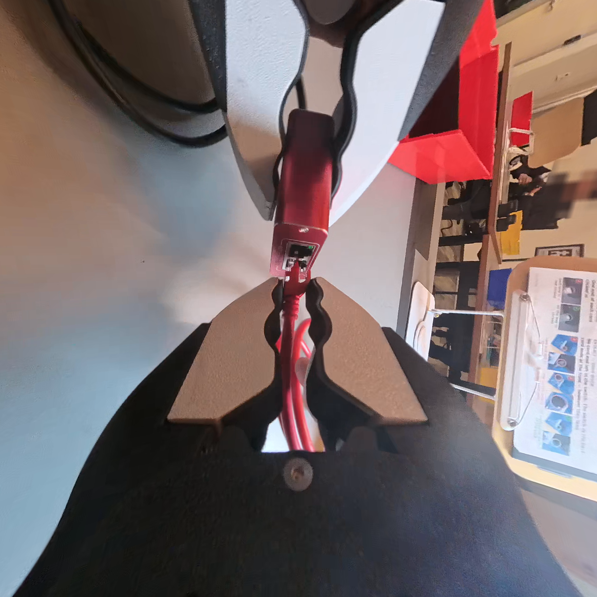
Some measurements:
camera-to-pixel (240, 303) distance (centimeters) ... 10.6
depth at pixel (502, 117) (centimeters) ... 148.6
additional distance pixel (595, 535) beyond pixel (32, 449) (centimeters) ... 267.8
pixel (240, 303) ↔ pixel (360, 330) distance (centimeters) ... 5.1
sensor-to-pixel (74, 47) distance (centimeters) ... 11.2
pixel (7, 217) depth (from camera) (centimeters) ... 10.5
